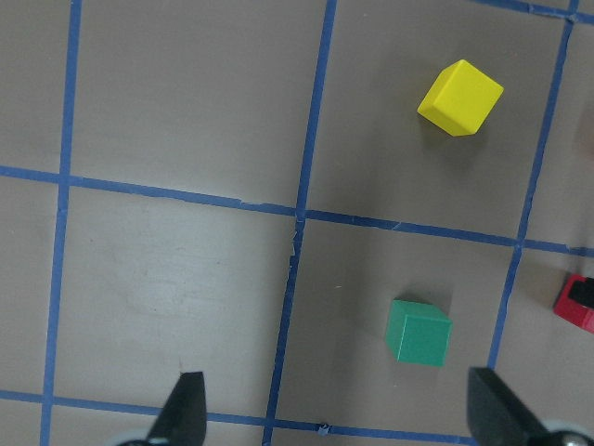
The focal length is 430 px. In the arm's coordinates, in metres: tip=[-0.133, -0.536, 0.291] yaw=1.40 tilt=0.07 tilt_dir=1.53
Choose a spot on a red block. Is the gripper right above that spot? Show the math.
Red block: pixel (574, 306)
Spot straight below the gripper: (293, 250)
Gap right in the image ≈ 0.295 m
Gap up in the image ≈ -0.066 m
Image right, in the arm's axes = (cos(yaw), sin(yaw)) = (cos(1.40), sin(1.40)) = (0.170, 0.985)
Image up, in the arm's axes = (-sin(yaw), cos(yaw)) = (-0.985, 0.170)
Move = gap right × image right + gap up × image up = 0.295 × (0.170, 0.985) + (-0.066) × (-0.985, 0.170) = (0.115, 0.279) m
New position = tip + move = (-0.133, -0.536) + (0.115, 0.279) = (-0.018, -0.257) m
Distance to move = √(0.115² + 0.279²) = 0.302 m
Lined up (within 0.02 m)? 0.302 ≥ 0.02, so no
